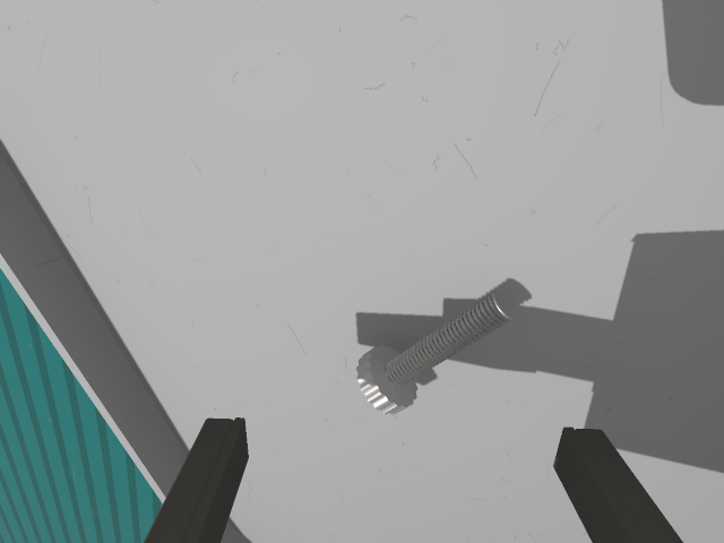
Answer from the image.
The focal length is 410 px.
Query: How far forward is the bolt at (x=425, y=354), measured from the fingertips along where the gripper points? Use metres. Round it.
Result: 0.02m
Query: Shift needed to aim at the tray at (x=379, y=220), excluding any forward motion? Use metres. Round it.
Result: Left 0.00m / up 0.04m
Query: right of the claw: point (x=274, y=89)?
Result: Nope
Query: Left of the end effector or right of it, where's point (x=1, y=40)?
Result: Left
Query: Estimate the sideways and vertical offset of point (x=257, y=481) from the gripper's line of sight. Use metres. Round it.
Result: Left 0.06m / down 0.09m
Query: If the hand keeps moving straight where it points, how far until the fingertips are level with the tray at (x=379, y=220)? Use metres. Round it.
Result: 0.04m
